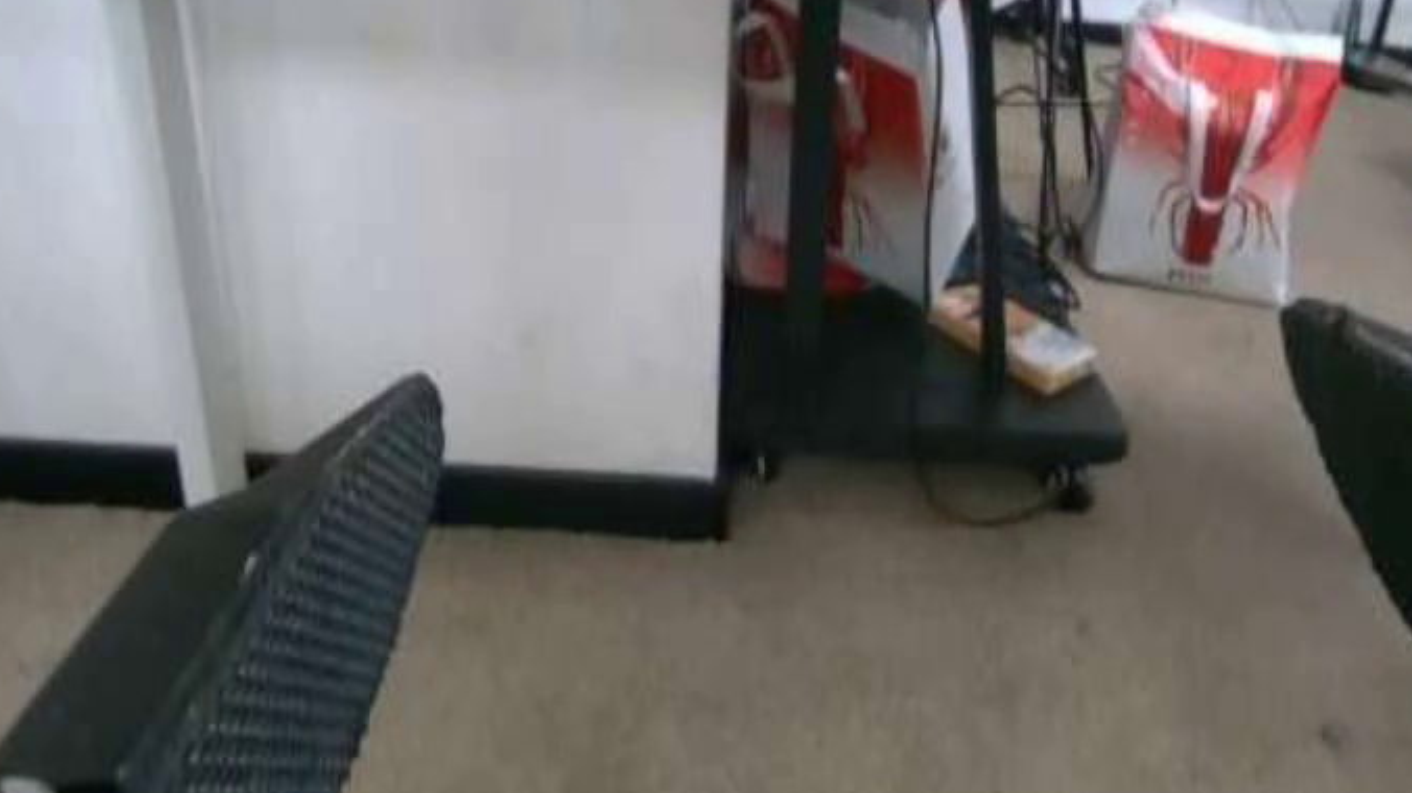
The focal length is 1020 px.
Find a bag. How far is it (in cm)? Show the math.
Location: (1220, 109)
Endpoints: (1100, 135), (1304, 171)
Apparent size = sqrt((1304 - 1100)^2 + (171 - 135)^2) = 207 px
Actual size: about 28.6 cm
Distance = focal length * actual size / apparent size = 1020 * 28.6 / 207 = 140.9 cm
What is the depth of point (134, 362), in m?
0.92
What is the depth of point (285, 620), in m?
0.08
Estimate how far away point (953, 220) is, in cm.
107.7
